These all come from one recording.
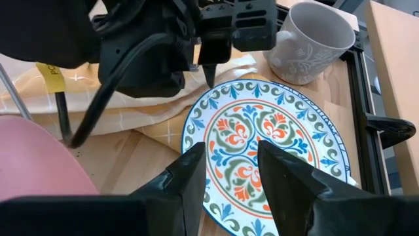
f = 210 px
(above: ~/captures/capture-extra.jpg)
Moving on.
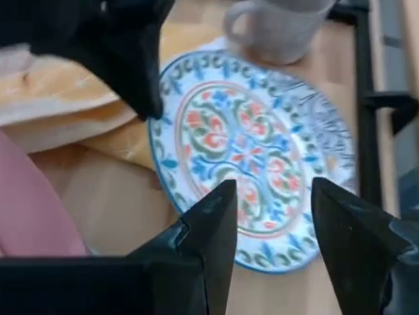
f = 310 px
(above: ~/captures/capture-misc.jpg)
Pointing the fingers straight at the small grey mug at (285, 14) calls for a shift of 1 inch to the right and 3 inches up.
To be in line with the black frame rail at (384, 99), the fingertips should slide 6 inches to the right.
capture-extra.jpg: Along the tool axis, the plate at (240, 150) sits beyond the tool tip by 5 inches.
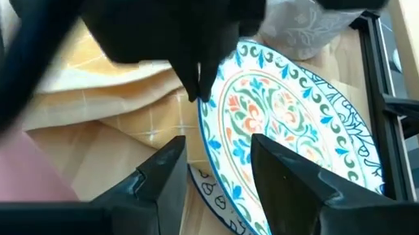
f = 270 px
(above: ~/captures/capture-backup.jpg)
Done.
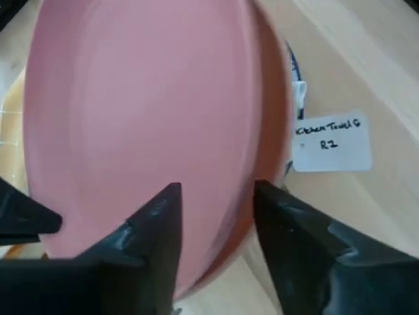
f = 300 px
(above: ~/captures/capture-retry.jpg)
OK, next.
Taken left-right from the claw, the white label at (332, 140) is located 3 inches to the right.
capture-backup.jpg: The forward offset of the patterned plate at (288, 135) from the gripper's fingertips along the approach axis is 6 inches.
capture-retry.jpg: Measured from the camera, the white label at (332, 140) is 8 inches away.
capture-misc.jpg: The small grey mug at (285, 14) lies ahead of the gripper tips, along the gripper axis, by 11 inches.
